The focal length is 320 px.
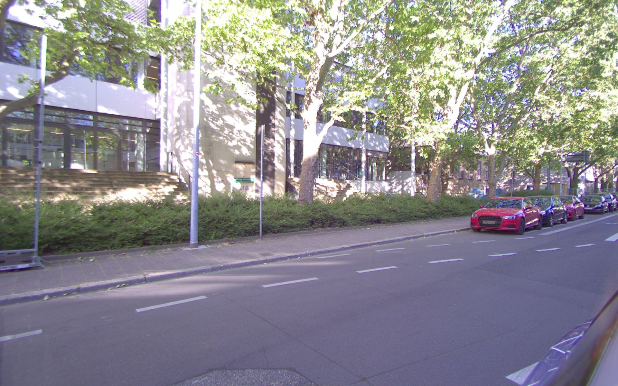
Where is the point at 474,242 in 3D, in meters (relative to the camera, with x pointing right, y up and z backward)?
(5.24, -1.59, -9.88)

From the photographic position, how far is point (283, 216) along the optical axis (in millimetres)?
10368

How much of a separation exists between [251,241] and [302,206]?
2802 millimetres

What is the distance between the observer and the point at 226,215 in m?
9.23

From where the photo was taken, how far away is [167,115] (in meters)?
17.5

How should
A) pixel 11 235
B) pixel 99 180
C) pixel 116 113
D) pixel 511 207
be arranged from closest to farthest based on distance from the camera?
pixel 11 235 → pixel 511 207 → pixel 99 180 → pixel 116 113

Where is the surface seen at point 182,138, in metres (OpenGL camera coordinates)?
(-6.34, 2.51, -16.55)

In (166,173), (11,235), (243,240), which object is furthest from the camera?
(166,173)

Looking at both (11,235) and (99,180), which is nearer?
(11,235)

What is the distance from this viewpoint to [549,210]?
15.2m

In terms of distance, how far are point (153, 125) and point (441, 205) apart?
20.9m

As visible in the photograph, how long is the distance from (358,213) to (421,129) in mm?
7296

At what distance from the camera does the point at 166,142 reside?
643 inches

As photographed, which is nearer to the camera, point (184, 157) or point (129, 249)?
point (129, 249)

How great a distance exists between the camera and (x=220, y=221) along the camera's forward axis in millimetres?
9091

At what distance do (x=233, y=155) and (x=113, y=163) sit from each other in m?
9.98

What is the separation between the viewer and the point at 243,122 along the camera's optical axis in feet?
59.1

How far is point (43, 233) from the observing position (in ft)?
20.9

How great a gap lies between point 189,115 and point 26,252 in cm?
1171

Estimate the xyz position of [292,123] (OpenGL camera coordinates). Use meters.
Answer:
(-0.84, 4.28, -21.45)

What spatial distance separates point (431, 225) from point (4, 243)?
13350 mm

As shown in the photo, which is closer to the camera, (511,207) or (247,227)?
(247,227)

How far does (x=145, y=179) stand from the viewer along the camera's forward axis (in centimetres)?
1492
